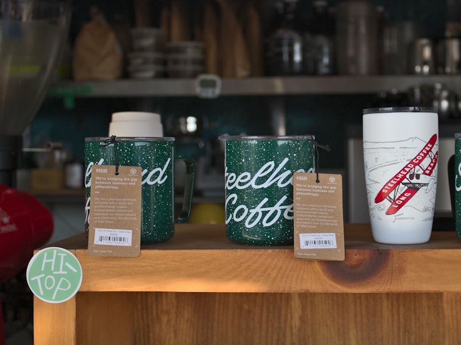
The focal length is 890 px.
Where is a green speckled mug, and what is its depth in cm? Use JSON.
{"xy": [150, 182], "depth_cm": 100.4}
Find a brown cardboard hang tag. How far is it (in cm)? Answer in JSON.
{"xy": [115, 212], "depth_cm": 97.9}
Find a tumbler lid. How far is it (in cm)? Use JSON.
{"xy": [400, 109], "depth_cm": 97.2}
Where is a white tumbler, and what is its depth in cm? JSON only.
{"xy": [401, 172], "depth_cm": 97.0}
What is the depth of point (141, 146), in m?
1.000
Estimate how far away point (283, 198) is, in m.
0.985
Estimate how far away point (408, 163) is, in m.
0.970
